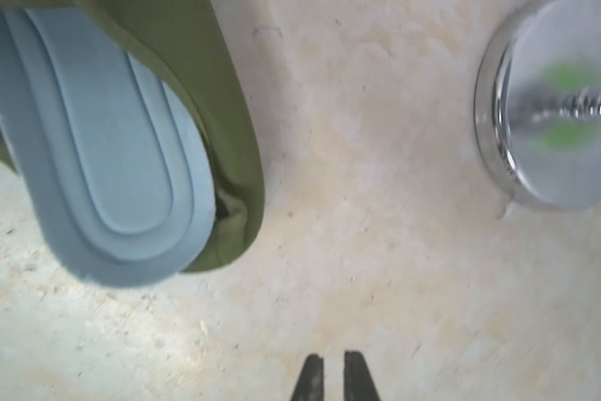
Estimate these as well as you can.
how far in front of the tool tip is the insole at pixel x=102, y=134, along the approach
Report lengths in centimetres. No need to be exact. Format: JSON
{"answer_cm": 7}

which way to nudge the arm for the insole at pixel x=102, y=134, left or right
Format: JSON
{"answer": "left"}

